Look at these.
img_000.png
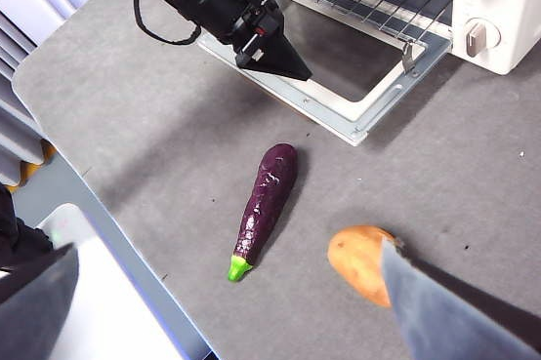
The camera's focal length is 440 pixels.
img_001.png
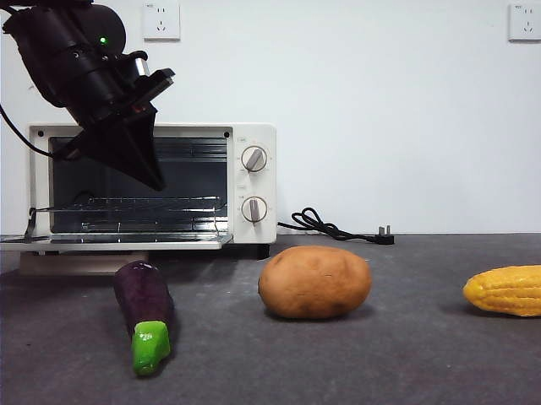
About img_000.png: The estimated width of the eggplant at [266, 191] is 0.04 meters.
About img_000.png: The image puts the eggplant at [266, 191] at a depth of 0.49 meters.
